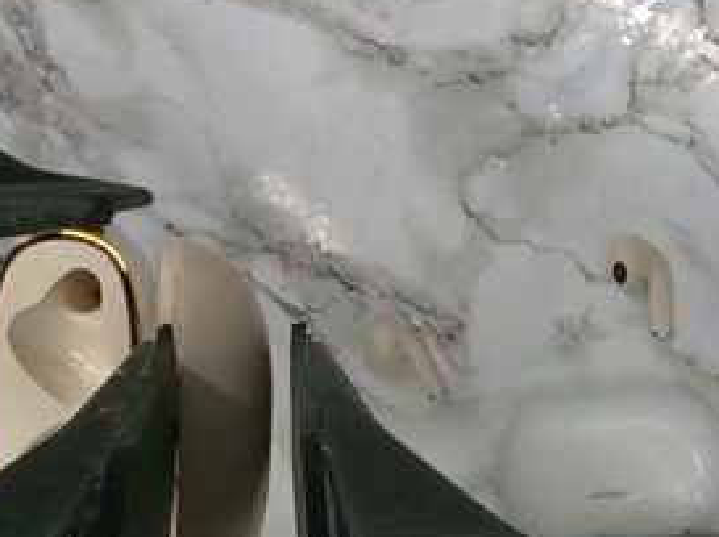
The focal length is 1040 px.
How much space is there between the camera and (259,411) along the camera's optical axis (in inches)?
5.72

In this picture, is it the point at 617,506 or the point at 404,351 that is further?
the point at 404,351

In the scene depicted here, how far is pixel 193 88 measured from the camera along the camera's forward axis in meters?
0.393

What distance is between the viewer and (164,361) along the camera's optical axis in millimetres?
133

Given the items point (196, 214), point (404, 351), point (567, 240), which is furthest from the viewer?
point (196, 214)

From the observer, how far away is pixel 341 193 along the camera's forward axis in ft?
1.196

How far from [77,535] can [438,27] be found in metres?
0.294

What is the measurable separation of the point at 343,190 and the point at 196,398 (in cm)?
23.0

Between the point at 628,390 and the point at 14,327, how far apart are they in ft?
0.703

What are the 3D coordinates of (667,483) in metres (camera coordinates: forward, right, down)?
(0.294, 0.084, 0.059)

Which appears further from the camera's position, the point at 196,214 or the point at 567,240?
the point at 196,214

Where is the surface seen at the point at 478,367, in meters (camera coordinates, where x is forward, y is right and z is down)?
(0.341, 0.038, 0.032)

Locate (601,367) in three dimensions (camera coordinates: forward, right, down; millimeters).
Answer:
(324, 73, 30)

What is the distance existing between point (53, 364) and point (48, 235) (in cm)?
1.9

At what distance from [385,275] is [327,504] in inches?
10.50

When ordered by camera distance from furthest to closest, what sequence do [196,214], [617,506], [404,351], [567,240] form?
[196,214] > [404,351] > [567,240] > [617,506]

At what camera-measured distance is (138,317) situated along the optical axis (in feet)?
0.479

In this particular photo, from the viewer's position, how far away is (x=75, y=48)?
1.379 feet

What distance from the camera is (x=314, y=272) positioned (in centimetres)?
36.8

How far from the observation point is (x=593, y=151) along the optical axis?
32.7 cm

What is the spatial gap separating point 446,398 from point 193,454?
0.711 feet

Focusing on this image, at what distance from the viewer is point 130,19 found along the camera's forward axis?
0.408m

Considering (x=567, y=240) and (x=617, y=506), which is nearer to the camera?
(x=617, y=506)
